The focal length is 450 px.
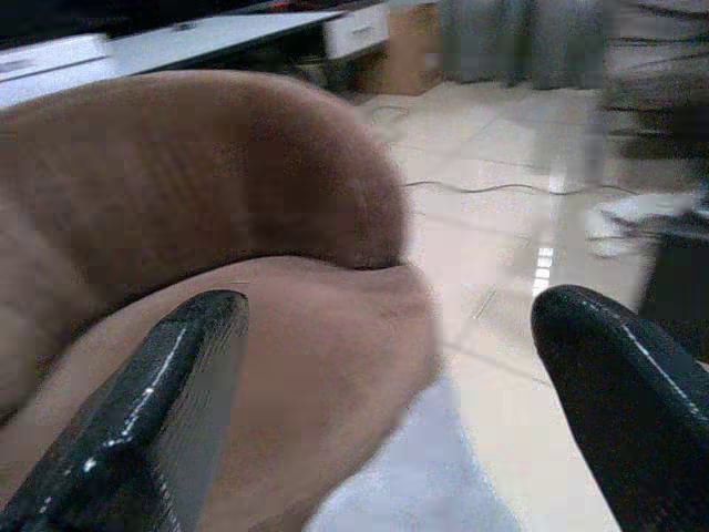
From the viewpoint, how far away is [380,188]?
76.4 cm

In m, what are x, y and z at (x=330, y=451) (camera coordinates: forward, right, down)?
(0.568, -0.035, 0.230)

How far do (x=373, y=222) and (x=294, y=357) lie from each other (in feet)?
0.895

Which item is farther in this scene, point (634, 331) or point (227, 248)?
point (227, 248)

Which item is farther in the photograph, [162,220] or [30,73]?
[30,73]

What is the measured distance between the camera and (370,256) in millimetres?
826

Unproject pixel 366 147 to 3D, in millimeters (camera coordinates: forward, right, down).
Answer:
(767, 13, -201)

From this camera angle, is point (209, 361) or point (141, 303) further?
point (141, 303)

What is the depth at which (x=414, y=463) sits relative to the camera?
0.562 meters

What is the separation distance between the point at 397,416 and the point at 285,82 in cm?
62.2

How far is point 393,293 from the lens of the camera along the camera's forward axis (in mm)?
780

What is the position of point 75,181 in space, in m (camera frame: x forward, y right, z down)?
(0.776, -0.485, -0.148)

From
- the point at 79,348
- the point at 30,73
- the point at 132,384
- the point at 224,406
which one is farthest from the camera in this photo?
the point at 30,73

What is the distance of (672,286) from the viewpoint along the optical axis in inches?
37.75

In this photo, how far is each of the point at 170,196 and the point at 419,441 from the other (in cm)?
60.7

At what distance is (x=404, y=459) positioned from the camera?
22.19 inches

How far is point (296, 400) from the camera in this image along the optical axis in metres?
0.602

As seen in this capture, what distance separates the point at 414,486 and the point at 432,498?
0.029 m

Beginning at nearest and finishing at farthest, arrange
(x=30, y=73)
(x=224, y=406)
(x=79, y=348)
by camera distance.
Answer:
1. (x=224, y=406)
2. (x=79, y=348)
3. (x=30, y=73)

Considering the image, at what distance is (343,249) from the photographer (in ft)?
2.723

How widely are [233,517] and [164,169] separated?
596 millimetres

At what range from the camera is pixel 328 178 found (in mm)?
781

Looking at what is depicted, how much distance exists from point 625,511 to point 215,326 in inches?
2.95
